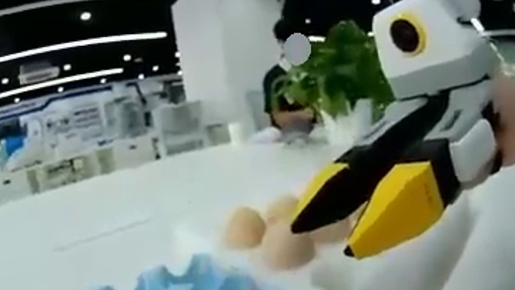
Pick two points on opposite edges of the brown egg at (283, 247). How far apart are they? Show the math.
Actual size ≈ 4.1 cm
Edge pixels: (261, 247), (314, 247)
Size in pixels = 314 - 261 = 53 px
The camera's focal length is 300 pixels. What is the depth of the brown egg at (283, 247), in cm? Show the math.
Depth = focal length * actual size / size in pixels = 300 * 4.1 / 53 = 23.2 cm
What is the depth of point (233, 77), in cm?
331.5
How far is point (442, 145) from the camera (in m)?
0.108
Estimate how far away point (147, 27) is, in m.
4.697
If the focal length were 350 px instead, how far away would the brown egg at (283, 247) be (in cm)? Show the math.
Depth = focal length * actual size / size in pixels = 350 * 4.1 / 53 = 27.1 cm
